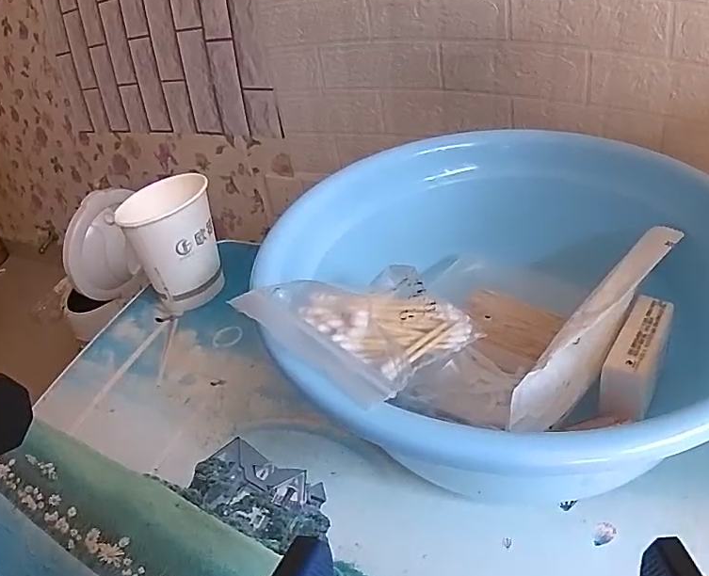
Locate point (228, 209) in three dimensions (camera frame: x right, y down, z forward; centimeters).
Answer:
(-26.2, -16.5, 116.4)

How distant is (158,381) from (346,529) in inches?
7.08

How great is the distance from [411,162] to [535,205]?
0.272 ft

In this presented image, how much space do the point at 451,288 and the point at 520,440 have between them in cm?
20.2

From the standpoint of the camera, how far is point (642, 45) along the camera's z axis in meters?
0.577

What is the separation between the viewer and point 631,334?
0.254 metres

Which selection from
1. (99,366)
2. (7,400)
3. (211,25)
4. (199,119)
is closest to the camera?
(7,400)

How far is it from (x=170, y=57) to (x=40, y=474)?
34.29 inches

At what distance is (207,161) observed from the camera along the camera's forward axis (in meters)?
1.109

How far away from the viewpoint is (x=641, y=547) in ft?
0.697

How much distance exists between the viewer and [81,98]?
47.25 inches

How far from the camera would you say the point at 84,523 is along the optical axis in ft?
0.934

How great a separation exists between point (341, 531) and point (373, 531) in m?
0.016

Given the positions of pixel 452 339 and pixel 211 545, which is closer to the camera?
pixel 452 339

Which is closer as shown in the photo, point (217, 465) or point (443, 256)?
point (217, 465)

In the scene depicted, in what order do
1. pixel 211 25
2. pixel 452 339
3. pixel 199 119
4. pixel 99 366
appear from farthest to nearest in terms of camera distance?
pixel 199 119, pixel 211 25, pixel 99 366, pixel 452 339

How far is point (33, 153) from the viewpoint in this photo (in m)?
1.473

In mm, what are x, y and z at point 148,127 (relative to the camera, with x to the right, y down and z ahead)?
(-444, -347, 1138)

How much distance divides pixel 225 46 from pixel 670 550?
98.7cm

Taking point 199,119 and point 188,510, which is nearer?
point 188,510

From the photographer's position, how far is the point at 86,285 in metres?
1.067

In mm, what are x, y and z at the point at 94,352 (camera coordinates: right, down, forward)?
(-204, 41, 415)

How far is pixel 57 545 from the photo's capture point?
27.6 centimetres
